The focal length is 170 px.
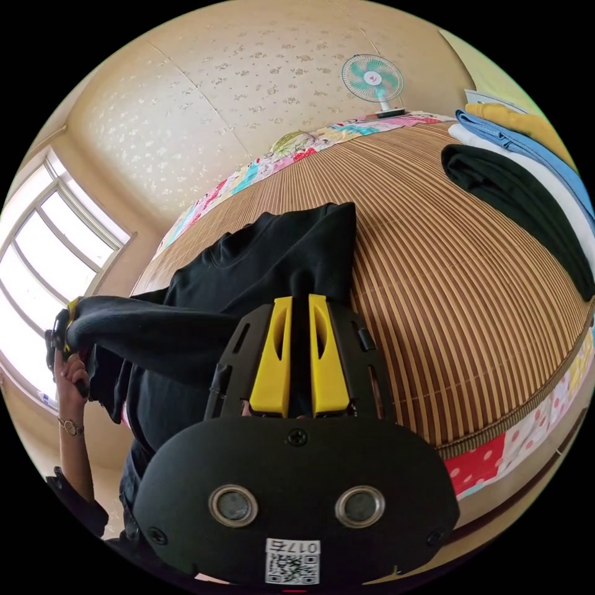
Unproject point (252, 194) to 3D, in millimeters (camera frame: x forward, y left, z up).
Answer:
(622, 183, 443)

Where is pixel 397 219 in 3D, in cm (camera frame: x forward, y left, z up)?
(21.3, -14.8, 12.3)

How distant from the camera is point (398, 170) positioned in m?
0.282

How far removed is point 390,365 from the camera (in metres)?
0.131

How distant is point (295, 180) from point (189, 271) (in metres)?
0.435

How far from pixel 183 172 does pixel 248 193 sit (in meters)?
1.357

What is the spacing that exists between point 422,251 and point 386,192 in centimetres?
16.7

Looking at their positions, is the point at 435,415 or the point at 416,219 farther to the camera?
the point at 416,219

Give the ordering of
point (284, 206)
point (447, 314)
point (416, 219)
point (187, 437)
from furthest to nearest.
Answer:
1. point (284, 206)
2. point (416, 219)
3. point (447, 314)
4. point (187, 437)

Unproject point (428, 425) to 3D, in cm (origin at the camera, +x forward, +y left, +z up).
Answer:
(9.0, -10.1, -9.4)

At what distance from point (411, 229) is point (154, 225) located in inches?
103.44

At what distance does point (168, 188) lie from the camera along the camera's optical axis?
4.359ft

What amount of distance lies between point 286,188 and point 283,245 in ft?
1.103

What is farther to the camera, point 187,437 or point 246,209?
point 246,209

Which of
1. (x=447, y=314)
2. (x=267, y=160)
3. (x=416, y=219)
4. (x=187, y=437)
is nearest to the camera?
(x=187, y=437)

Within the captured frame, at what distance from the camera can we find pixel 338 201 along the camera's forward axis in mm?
304

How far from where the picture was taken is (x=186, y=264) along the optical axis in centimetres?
52.9

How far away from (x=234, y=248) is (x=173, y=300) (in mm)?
213

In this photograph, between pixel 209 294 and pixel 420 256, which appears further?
pixel 209 294

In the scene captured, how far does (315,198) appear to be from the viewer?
34.9 centimetres

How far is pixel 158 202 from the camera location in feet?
4.674

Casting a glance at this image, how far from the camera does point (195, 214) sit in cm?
110.2

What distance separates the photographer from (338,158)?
17.79 inches
